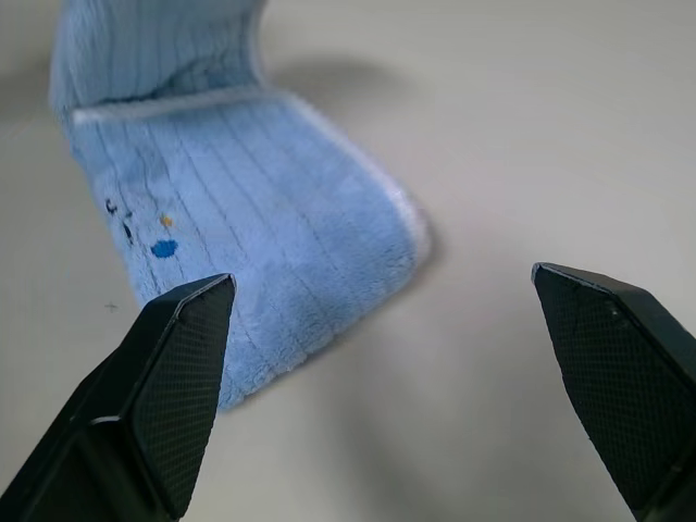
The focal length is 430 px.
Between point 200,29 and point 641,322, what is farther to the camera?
point 200,29

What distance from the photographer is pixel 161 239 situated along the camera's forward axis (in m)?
0.185

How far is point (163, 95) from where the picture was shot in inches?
9.21

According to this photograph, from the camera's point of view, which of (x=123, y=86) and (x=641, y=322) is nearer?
(x=641, y=322)

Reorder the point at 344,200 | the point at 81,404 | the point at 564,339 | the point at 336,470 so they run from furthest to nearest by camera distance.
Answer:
the point at 344,200 → the point at 336,470 → the point at 564,339 → the point at 81,404

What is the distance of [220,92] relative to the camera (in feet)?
0.799

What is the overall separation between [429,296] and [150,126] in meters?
0.167

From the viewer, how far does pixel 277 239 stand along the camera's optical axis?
186 mm

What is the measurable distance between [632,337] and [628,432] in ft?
0.050

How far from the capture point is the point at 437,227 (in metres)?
0.197

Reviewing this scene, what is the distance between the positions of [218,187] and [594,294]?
0.553 feet

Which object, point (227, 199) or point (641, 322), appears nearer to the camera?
point (641, 322)

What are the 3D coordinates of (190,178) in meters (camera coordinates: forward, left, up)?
(0.206, 0.073, 0.040)

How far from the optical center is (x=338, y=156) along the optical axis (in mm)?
215

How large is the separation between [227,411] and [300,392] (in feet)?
0.084

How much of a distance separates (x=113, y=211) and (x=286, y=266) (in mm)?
88

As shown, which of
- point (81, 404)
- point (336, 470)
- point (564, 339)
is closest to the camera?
point (81, 404)

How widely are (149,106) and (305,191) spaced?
0.105m

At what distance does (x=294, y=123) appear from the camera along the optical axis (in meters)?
0.232

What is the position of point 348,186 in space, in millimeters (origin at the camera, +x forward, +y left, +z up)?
(202, -3, 35)

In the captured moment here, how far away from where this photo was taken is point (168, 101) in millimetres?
235

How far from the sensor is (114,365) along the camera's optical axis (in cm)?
6.2

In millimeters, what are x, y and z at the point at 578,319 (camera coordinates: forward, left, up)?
(82, -45, -11)
